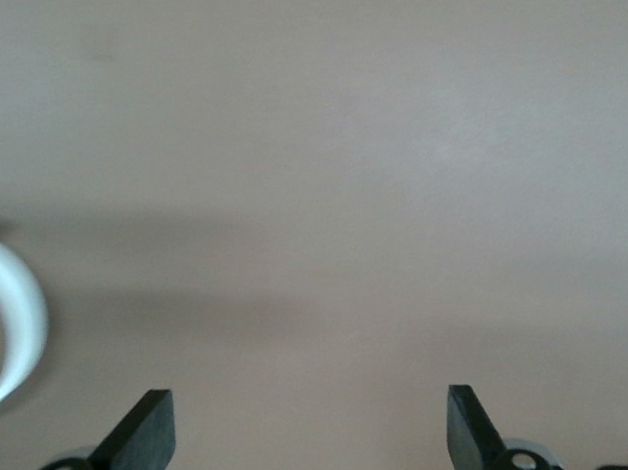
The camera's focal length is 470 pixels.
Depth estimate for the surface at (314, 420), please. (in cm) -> Roughly 42.6 cm.
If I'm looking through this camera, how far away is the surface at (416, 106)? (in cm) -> Roughly 39.3 cm.
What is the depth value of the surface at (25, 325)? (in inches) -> Roughly 15.0 in.
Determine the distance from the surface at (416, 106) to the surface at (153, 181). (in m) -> Roughly 0.229 m.
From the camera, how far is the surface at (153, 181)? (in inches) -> Roughly 15.2 in.
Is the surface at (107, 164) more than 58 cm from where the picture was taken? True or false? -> False.
